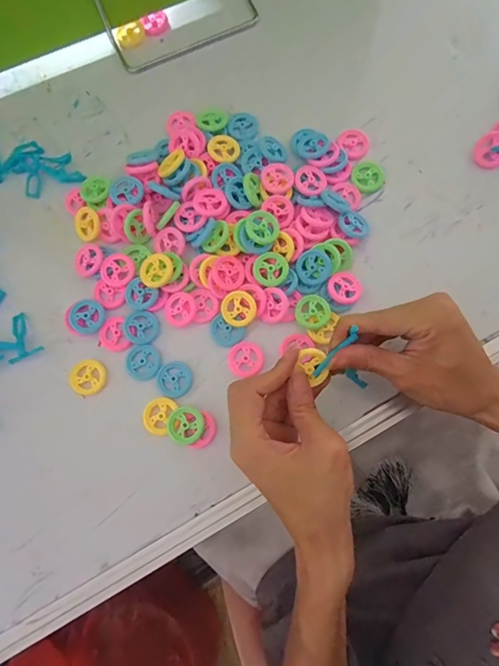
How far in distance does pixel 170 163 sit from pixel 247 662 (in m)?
0.519

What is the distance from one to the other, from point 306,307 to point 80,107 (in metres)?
0.303

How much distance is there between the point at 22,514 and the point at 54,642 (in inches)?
18.10

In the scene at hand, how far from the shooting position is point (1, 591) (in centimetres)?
28.6

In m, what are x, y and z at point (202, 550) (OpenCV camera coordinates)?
(-0.054, 0.253, 0.437)

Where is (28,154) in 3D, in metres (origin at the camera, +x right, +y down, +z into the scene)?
(-0.209, -0.169, 0.356)

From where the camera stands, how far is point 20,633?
28.3cm

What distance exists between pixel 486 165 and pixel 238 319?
272 millimetres

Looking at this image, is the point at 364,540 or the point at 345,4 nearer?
the point at 364,540

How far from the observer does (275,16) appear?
438mm

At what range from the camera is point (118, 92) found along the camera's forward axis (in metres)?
0.377

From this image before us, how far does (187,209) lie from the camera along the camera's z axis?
33.2 cm

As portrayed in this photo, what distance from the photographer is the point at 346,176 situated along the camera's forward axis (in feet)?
1.141

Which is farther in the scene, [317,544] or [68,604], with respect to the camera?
[68,604]

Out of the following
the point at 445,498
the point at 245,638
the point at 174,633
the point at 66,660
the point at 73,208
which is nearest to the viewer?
the point at 73,208

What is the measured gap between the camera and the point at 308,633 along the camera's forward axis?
0.238 m

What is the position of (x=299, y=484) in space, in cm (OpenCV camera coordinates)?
(2.9, 9.0, 22.3)

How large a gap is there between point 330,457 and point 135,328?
0.625ft

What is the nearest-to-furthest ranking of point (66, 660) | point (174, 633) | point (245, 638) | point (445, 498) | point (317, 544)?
point (317, 544)
point (445, 498)
point (245, 638)
point (66, 660)
point (174, 633)

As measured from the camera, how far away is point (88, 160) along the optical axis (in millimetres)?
362

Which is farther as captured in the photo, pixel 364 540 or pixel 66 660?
pixel 66 660

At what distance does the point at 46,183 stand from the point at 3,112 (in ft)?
0.328

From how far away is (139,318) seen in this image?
32.3 cm
